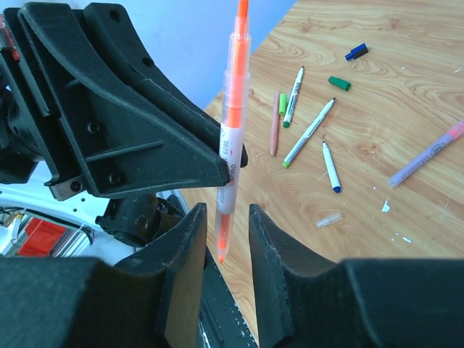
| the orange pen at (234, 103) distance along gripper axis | 0.9 cm |
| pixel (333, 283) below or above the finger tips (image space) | below |
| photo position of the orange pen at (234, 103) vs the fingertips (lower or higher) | higher |
